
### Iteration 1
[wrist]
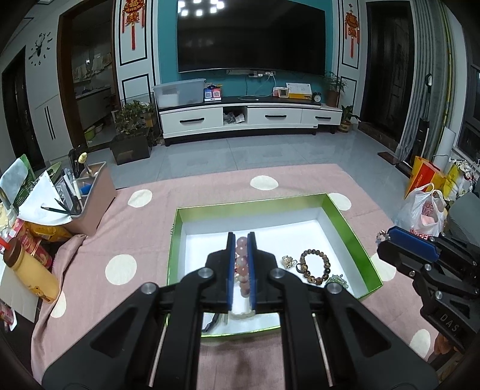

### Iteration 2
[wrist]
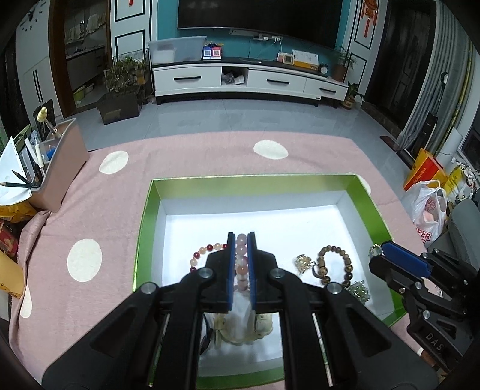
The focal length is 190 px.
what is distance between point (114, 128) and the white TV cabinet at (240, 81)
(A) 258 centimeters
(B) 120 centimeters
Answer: B
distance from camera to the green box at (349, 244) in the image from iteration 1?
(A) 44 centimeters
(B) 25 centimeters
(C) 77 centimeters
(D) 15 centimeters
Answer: B
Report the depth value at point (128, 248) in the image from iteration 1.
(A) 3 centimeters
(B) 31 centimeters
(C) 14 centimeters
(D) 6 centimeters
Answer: B
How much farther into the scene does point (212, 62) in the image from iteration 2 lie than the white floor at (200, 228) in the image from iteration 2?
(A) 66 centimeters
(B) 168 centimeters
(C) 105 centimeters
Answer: C
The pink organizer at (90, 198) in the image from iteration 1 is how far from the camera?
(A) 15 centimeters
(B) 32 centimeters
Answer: B
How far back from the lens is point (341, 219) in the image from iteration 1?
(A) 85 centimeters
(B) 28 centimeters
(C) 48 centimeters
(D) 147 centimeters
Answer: B
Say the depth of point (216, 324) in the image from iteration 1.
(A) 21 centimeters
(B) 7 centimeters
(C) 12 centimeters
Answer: A
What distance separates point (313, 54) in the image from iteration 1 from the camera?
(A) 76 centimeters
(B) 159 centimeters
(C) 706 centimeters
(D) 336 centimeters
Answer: B
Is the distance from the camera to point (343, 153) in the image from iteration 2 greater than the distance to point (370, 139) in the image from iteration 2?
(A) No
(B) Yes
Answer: A
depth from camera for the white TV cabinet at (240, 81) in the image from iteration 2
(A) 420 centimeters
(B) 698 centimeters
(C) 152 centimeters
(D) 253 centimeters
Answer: C
